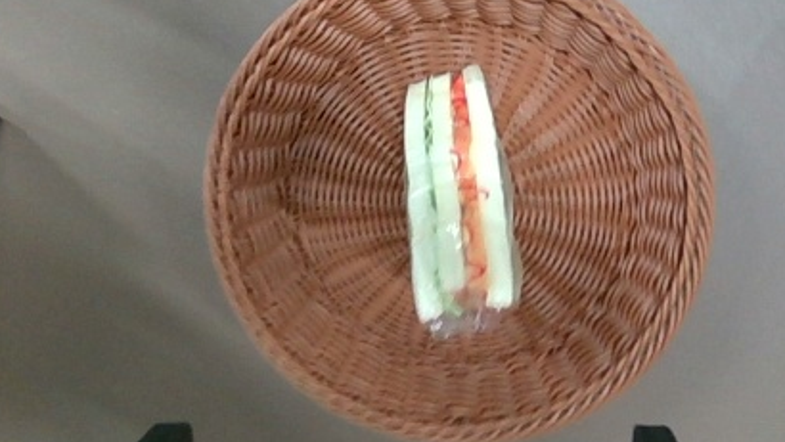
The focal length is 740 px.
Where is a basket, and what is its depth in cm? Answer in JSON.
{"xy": [623, 33], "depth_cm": 39.7}
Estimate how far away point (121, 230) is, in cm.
49.6
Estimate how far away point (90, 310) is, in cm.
51.0
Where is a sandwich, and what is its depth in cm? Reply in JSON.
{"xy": [462, 194], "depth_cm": 37.9}
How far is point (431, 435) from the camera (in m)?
0.46
